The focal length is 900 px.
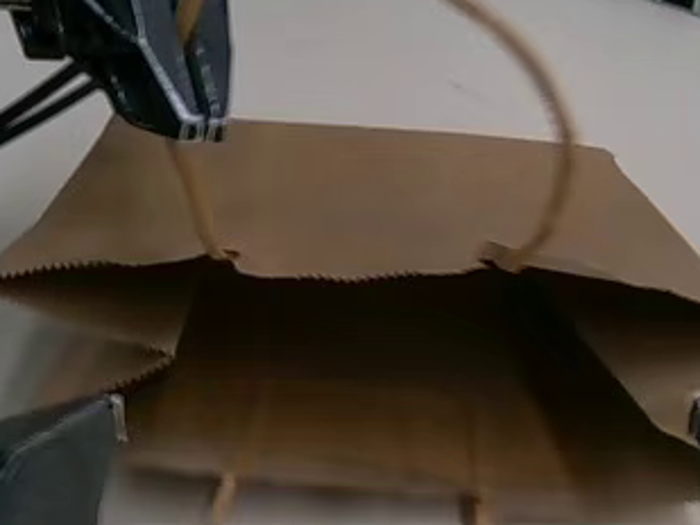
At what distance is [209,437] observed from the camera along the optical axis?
0.265 m

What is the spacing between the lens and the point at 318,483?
0.831 feet

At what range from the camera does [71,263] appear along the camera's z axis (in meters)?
0.233

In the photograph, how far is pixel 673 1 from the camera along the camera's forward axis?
67.3 cm

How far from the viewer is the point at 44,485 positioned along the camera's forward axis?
7.6cm

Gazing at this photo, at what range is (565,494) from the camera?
0.252 meters

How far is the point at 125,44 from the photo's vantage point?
0.200 meters
